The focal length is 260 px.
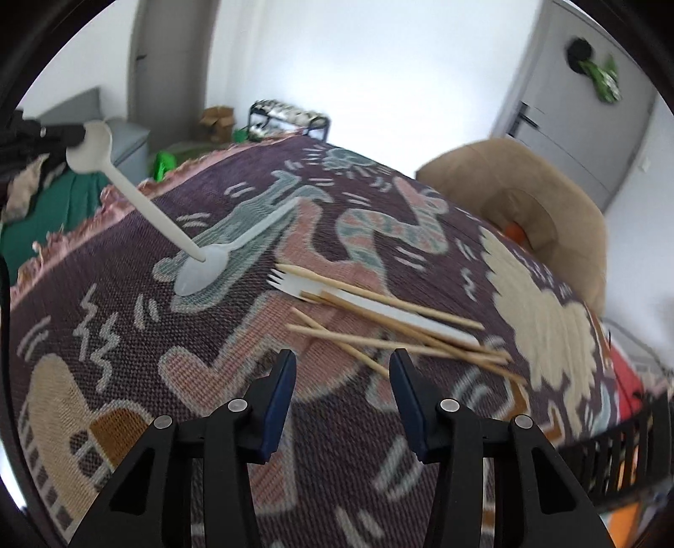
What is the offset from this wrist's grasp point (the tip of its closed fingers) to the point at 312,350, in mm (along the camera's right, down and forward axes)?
(-19, 2, 33)

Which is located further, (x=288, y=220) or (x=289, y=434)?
(x=288, y=220)

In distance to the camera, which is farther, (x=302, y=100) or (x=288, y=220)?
(x=302, y=100)

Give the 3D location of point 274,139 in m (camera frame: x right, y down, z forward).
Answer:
(-0.115, -0.260, 0.384)

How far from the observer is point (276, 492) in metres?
0.101

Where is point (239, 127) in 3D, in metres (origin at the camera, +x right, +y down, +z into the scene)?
(-0.952, -1.531, 1.952)

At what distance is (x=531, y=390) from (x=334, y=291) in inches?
7.88

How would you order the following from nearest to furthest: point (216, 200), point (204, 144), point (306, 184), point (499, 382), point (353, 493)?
point (353, 493) → point (499, 382) → point (216, 200) → point (306, 184) → point (204, 144)

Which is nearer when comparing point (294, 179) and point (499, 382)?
point (499, 382)

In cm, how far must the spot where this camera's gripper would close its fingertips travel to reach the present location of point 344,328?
5.1

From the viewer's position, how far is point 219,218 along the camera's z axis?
22.4 cm

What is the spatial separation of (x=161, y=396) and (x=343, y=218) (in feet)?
0.760

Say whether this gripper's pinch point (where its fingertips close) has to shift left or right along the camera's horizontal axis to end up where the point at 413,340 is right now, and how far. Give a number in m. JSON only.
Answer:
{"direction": "right", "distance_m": 0.052}

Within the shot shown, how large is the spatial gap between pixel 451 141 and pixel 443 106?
225mm

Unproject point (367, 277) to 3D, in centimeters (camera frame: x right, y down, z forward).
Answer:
(2.2, -1.1, 21.6)

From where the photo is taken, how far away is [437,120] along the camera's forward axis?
1.208 m

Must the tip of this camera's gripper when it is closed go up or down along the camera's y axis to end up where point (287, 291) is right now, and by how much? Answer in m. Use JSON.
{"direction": "up", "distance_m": 0.036}

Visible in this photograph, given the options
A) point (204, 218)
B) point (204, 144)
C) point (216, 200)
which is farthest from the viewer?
point (204, 144)

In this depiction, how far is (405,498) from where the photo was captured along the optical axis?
111 mm

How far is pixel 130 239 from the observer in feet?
0.592

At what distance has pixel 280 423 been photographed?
0.266 feet

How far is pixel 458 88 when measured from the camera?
1011mm

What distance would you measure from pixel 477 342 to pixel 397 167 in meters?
1.606

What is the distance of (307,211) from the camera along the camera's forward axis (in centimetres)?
26.1

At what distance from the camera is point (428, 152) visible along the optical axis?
1366 millimetres

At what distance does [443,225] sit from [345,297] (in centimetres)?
20.7
